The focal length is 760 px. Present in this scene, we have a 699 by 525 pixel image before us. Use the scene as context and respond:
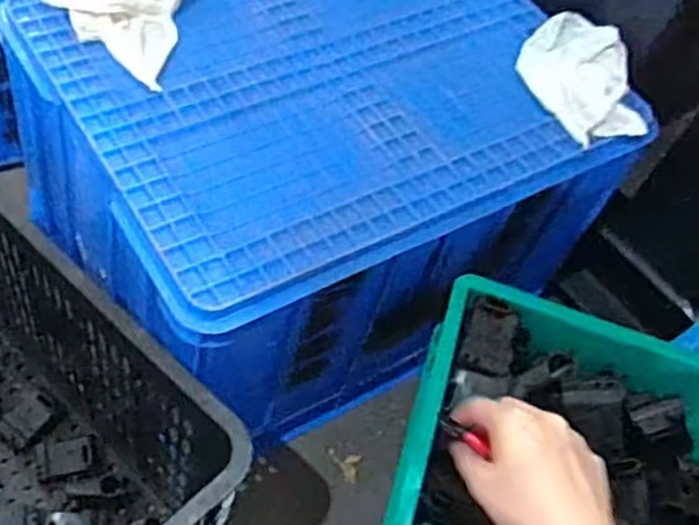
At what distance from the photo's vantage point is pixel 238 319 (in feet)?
1.992

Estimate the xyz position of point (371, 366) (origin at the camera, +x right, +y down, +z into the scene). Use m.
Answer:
(0.019, 0.122, 0.875)

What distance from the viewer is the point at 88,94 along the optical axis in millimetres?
715

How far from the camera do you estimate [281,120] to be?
2.448 ft

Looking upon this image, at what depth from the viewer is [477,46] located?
86.2 centimetres

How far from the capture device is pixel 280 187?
0.696 metres

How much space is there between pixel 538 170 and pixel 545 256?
0.220m

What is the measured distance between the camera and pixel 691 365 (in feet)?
2.290

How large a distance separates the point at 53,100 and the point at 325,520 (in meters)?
0.546

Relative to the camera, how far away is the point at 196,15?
807 mm

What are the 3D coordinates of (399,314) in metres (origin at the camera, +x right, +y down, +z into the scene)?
(0.047, 0.058, 0.820)

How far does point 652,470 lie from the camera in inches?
23.94

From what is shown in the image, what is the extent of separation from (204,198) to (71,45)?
236 mm

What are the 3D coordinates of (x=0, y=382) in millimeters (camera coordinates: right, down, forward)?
(-431, 148, 868)

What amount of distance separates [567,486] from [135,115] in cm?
50.4

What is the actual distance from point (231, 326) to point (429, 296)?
0.905ft

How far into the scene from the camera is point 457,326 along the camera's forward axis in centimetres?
68.7
